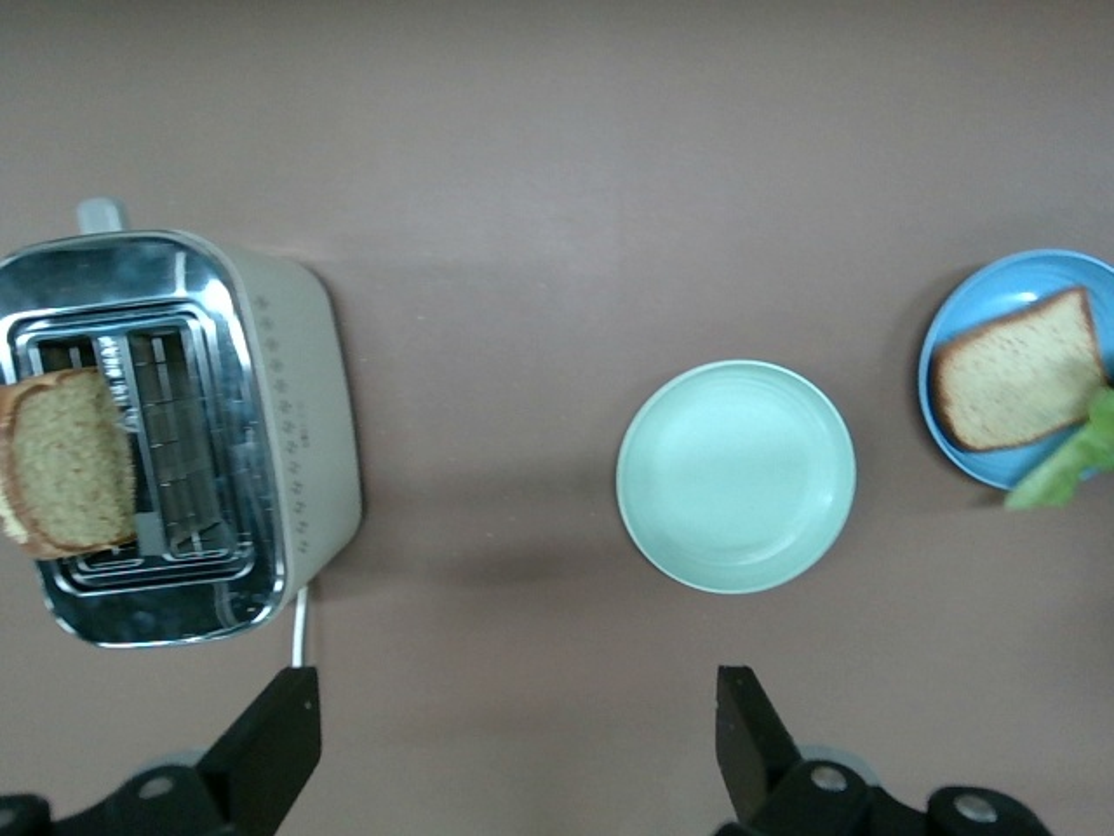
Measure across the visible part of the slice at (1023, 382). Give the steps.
Real size ≈ 10.7 cm
Edge pixels: (997, 318), (1045, 434)
Size in the image = √((1045 − 997)² + (434 − 318)²) = 126 px
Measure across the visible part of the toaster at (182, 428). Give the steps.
Real size ≈ 24.2 cm
Edge pixels: (146, 231), (221, 636)
Size in the image = √((221 − 146)² + (636 − 231)²) = 412 px
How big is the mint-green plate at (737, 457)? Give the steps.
Real size ≈ 20.2 cm
Edge pixels: (617, 477), (855, 477)
Size in the image = 855 − 617 = 238 px
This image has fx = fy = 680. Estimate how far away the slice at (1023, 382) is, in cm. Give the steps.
Depth = focal length × real size ÷ size in the image = 680 × 10.7 ÷ 126 = 57.7 cm
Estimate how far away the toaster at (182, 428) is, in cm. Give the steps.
Depth = focal length × real size ÷ size in the image = 680 × 24.2 ÷ 412 = 39.9 cm
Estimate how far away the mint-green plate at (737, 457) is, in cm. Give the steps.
Depth = focal length × real size ÷ size in the image = 680 × 20.2 ÷ 238 = 57.7 cm
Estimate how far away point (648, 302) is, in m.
0.57
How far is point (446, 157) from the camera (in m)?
0.55
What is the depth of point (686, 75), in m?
0.54
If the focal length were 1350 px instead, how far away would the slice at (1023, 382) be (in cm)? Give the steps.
Depth = focal length × real size ÷ size in the image = 1350 × 10.7 ÷ 126 = 114.6 cm
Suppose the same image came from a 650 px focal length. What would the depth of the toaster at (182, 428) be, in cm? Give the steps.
Depth = focal length × real size ÷ size in the image = 650 × 24.2 ÷ 412 = 38.2 cm
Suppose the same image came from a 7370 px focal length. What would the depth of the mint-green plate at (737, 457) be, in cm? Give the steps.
Depth = focal length × real size ÷ size in the image = 7370 × 20.2 ÷ 238 = 625.5 cm
